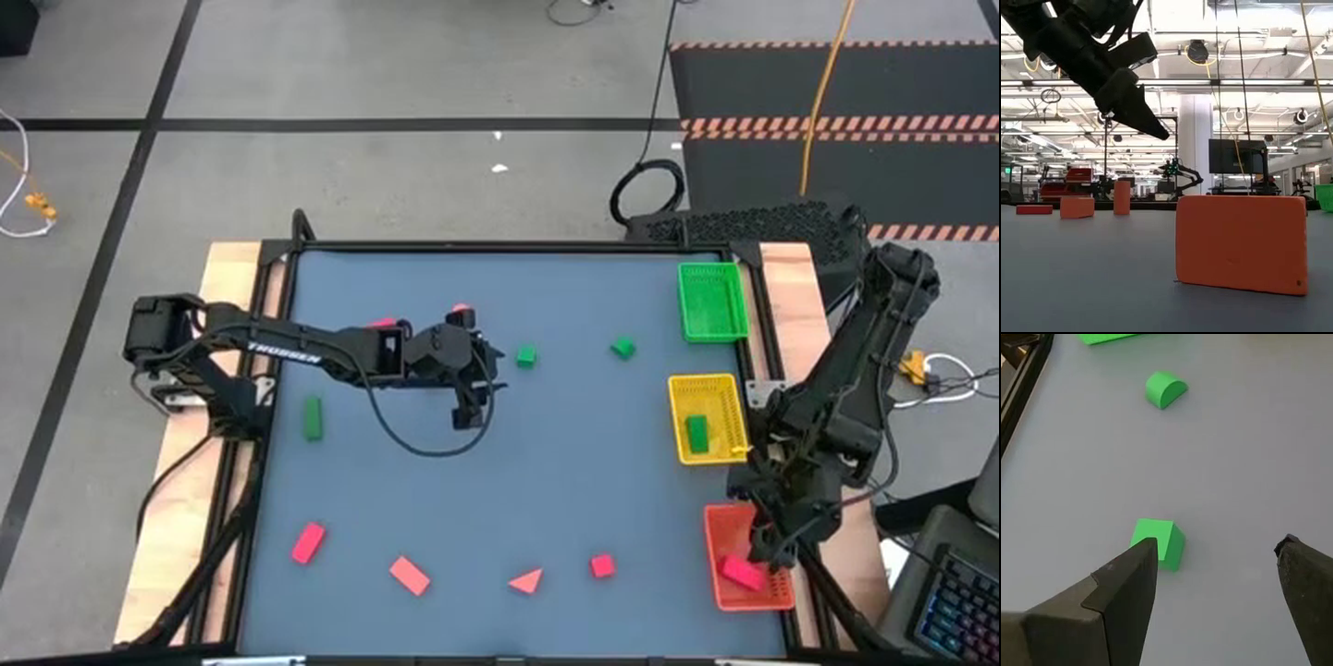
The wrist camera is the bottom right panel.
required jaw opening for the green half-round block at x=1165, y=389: 3.6 centimeters.
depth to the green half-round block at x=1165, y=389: 30.4 centimeters.
